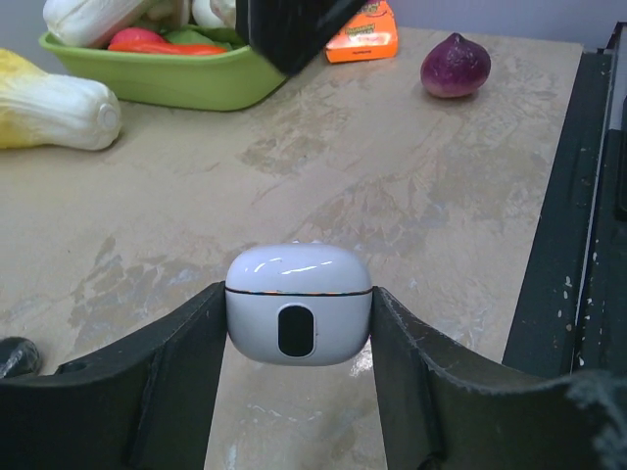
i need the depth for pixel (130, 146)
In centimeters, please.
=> Approximately 45.3 cm.
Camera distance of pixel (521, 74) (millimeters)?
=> Approximately 467 mm.
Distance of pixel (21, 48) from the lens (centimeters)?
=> Approximately 54.5 cm.
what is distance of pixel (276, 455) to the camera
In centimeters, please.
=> Approximately 21.6 cm.
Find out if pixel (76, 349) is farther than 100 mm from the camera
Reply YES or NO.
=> YES.
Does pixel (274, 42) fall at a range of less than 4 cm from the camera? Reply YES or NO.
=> NO.
